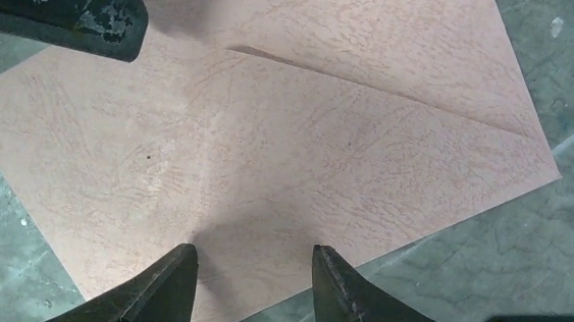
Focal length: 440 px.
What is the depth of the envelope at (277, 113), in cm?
14.3
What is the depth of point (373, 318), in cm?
8.3
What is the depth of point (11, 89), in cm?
14.2
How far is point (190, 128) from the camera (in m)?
0.142
